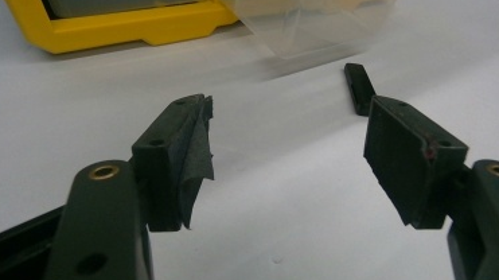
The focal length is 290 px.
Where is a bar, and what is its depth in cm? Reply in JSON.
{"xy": [358, 88], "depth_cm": 23.0}
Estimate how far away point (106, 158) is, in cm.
15.9
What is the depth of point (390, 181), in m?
0.096
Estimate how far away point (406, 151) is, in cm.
8.7
